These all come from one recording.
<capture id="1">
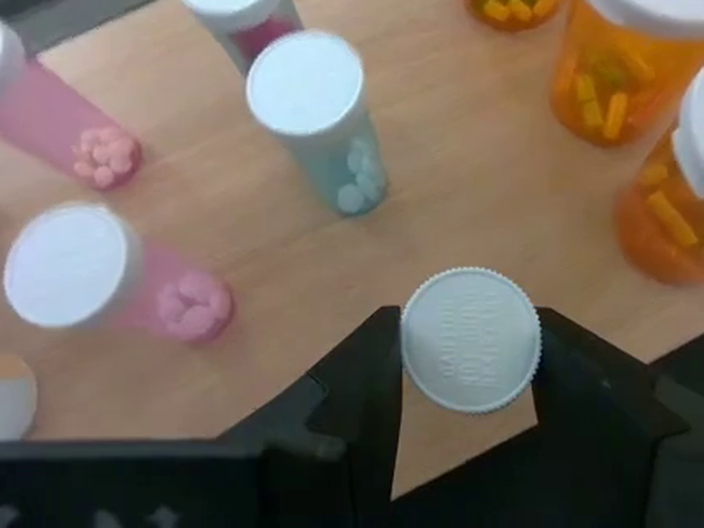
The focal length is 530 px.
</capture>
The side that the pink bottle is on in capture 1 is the left.
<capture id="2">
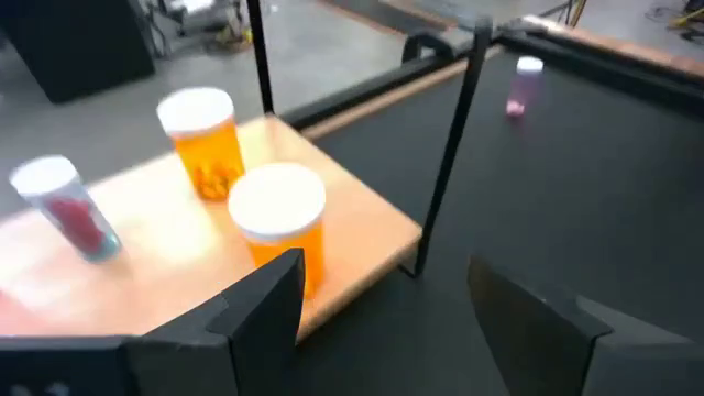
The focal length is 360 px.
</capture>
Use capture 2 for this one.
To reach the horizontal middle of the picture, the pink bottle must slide left.
